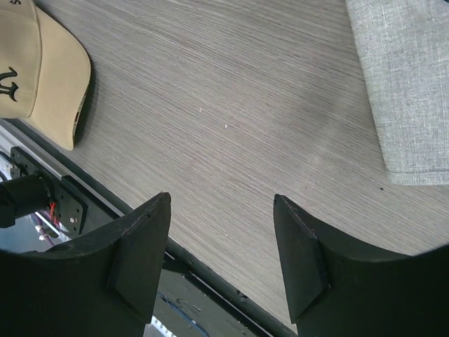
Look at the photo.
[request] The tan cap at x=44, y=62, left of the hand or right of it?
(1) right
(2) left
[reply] 2
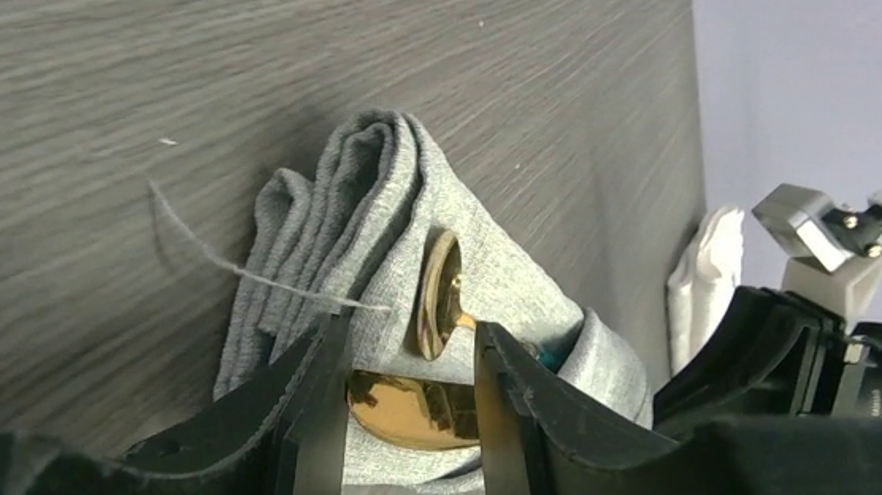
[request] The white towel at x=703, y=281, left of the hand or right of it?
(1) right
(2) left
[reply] 1
